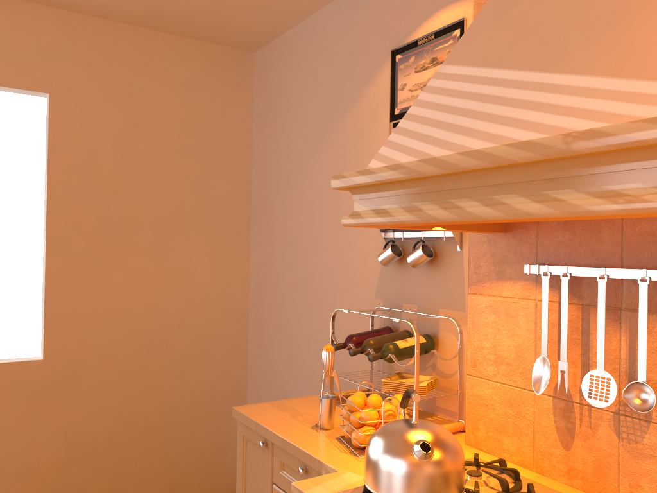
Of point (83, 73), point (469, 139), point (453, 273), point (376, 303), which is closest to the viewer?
point (469, 139)

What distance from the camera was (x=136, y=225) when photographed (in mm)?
3150

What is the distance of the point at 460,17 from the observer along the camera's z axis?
2.06m

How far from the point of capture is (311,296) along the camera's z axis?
2.90m

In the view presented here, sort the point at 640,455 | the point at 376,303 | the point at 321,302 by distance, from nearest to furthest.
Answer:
1. the point at 640,455
2. the point at 376,303
3. the point at 321,302

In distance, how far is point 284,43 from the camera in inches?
126

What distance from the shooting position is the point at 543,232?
1.58m

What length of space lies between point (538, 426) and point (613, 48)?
3.39 feet

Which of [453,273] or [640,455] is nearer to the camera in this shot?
[640,455]

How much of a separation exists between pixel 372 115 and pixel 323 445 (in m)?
1.41

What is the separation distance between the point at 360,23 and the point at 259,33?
0.85 meters

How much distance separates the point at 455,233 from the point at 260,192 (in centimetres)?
167

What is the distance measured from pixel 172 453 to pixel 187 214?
1.37 meters

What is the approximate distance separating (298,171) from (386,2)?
98cm

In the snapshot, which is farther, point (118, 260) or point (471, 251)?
point (118, 260)

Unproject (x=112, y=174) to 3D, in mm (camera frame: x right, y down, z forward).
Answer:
(-1168, -391, 3079)

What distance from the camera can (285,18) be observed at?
9.86 ft

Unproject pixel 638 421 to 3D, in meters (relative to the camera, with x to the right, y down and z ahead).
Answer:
(0.73, 0.41, 1.35)

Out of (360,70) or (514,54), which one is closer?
(514,54)

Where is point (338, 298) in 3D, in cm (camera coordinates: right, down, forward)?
(5, 25, 269)

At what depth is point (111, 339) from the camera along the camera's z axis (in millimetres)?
3079

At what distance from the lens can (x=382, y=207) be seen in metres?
1.36

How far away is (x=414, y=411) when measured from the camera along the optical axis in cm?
138
